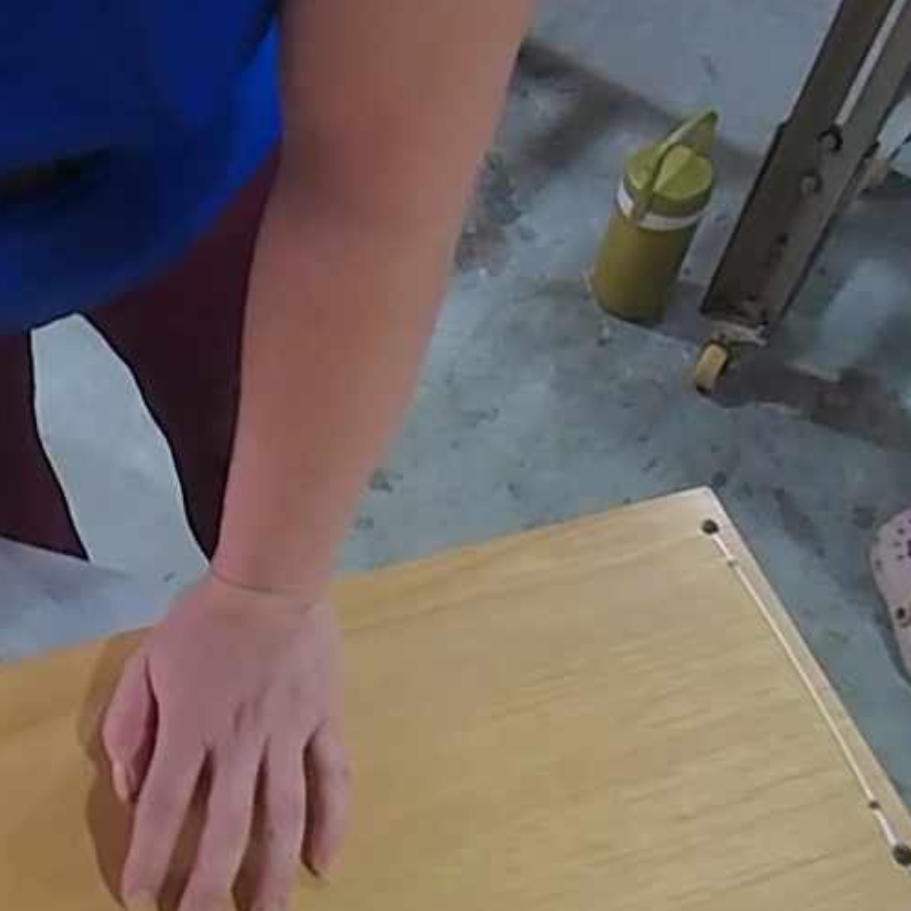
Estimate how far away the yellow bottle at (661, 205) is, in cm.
145.2
